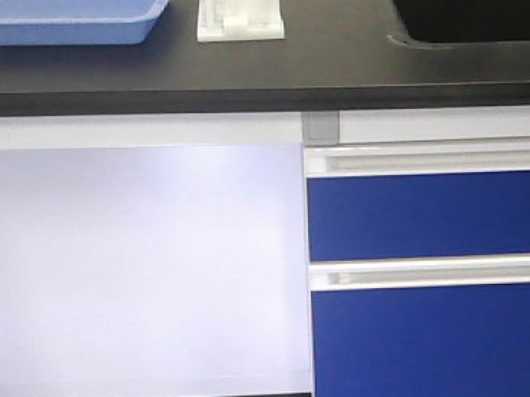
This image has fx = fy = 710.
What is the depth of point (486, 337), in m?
0.912
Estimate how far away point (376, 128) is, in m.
0.736
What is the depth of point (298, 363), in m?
1.388
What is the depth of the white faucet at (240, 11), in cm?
83.3
